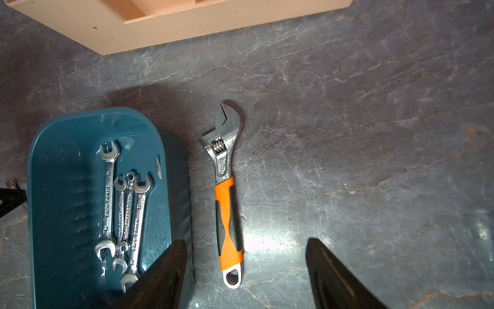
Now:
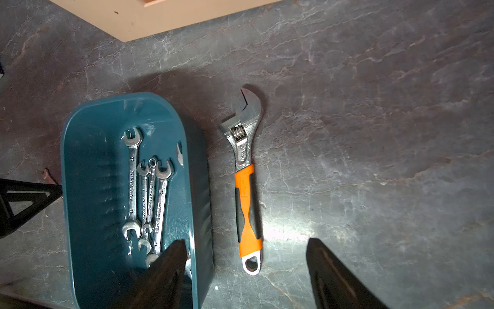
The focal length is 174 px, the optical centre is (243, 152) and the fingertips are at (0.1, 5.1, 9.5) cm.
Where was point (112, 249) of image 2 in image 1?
[82, 271]
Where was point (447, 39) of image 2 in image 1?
[398, 65]
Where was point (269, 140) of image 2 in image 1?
[248, 153]
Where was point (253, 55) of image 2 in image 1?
[232, 72]
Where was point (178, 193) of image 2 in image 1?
[157, 207]
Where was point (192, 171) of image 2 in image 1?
[171, 184]
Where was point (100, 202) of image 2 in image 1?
[71, 220]
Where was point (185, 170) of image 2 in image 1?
[164, 183]
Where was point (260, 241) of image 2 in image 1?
[240, 253]
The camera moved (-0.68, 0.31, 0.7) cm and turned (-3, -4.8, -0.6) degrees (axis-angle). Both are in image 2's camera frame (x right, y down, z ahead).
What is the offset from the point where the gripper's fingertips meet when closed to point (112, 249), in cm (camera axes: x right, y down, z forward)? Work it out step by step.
Match in image 1: (82, 271)
Lens distortion: small
Corrected for the turn = (82, 271) rotated by (3, 4.8, 0.6) degrees = (111, 249)
Shift in x = 111 − 112 = -1 px, too small to triangulate
Estimated depth ≈ 24.1 cm
Right of the camera ≈ -18.4 cm
Down from the camera ≈ 12.6 cm
From the fingertips = (right, down, depth) − fingertips = (-18.4, 12.6, 24.1) − (0.1, 5.1, 9.5) = (-18.5, 7.5, 14.6) cm
Between the fingers? no
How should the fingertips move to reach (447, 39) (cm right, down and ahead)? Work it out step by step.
Match in image 1: (398, 65)
Lens distortion: small, but non-square pixels can throw off triangulation
Estimated depth ≈ 16.2 cm
Right of the camera ≈ 19.1 cm
Down from the camera ≈ -9.9 cm
From the fingertips = (right, down, depth) − fingertips = (19.1, -9.9, 16.2) − (0.1, 5.1, 9.5) = (19.0, -15.0, 6.7) cm
Between the fingers? no
